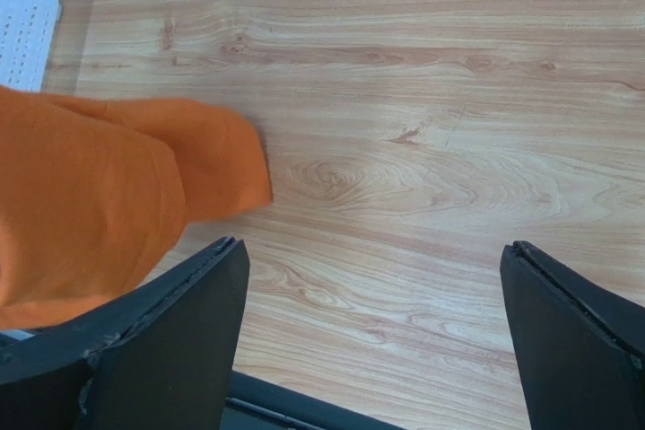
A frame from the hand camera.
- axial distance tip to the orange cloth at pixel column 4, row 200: 0.087 m
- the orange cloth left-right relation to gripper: Left
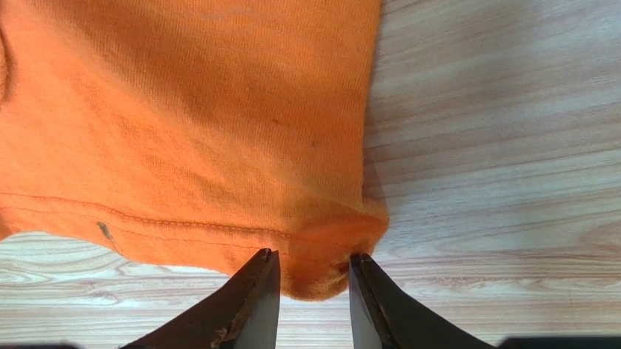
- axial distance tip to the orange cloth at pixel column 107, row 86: 0.027 m
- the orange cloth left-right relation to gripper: Left
